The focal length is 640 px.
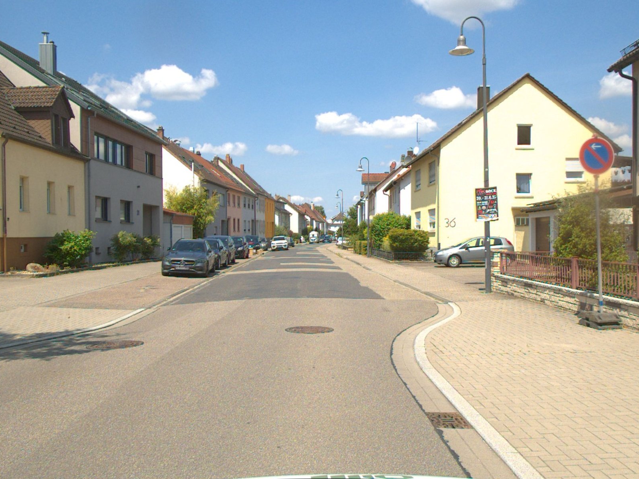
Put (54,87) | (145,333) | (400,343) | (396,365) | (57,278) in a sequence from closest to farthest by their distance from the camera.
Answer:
(396,365)
(400,343)
(145,333)
(57,278)
(54,87)

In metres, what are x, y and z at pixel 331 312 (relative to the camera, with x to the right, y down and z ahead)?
(0.25, 1.44, 13.27)

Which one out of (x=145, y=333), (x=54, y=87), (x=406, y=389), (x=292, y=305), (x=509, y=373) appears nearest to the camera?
(x=406, y=389)

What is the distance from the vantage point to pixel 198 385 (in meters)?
6.97

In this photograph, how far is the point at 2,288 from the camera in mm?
19970

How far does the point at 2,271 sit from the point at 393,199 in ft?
139

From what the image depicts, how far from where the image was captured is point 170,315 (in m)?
14.0

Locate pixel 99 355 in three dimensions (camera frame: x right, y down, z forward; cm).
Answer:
(-307, 154, 907)

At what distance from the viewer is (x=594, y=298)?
38.1 feet

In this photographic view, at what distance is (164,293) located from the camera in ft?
63.8

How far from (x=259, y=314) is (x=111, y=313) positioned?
3.57 meters

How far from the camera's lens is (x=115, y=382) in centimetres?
716

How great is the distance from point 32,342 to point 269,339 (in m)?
3.80

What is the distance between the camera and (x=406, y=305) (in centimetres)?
1471

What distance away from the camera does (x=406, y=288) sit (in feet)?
67.2

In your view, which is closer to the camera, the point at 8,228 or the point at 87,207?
the point at 8,228

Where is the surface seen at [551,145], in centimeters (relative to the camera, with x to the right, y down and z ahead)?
(1352, -523, 3741)

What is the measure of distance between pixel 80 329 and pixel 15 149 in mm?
16792

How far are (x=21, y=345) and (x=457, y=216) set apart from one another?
3062 centimetres

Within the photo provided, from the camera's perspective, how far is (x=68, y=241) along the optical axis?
1106 inches

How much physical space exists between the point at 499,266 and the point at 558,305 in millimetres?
4097

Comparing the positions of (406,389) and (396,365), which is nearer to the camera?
(406,389)

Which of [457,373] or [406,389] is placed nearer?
[406,389]
